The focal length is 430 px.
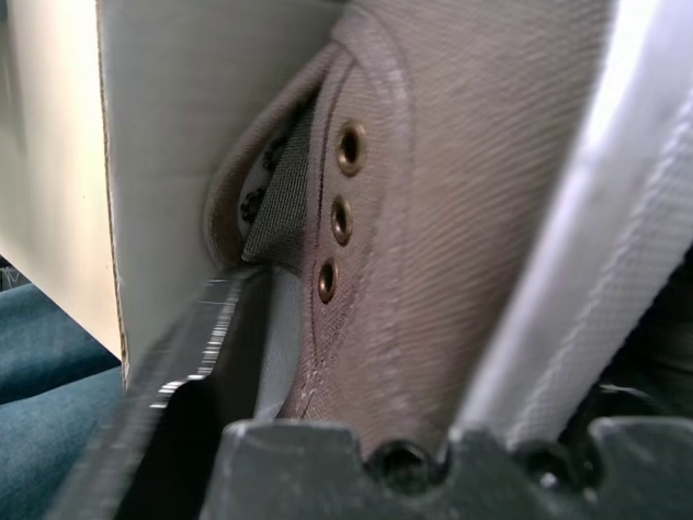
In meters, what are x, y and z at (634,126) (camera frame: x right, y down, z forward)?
(0.044, -0.020, 0.066)

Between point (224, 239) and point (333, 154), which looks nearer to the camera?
point (333, 154)

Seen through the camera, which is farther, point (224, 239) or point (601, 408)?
point (224, 239)

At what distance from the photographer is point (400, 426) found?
66 mm

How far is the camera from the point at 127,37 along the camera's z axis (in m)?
0.063

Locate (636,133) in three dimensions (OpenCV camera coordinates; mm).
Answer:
(44, -19, 66)

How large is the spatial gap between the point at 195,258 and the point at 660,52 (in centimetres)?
8.8

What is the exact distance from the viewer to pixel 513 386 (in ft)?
0.232

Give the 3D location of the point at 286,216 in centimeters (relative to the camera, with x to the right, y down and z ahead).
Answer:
(-1.2, -0.9, 8.9)

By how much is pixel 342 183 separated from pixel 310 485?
0.043 metres

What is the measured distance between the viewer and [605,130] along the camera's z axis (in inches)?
2.62

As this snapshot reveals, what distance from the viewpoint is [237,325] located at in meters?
0.067

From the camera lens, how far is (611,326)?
0.232ft

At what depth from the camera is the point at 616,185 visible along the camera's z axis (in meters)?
0.068

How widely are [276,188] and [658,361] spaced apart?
74 millimetres

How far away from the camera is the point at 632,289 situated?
6.9 centimetres

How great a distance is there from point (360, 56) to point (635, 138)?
44 mm

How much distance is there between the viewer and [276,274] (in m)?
0.090

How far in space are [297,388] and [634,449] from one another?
57 mm

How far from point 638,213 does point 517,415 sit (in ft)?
0.123

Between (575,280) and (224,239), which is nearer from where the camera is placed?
(575,280)
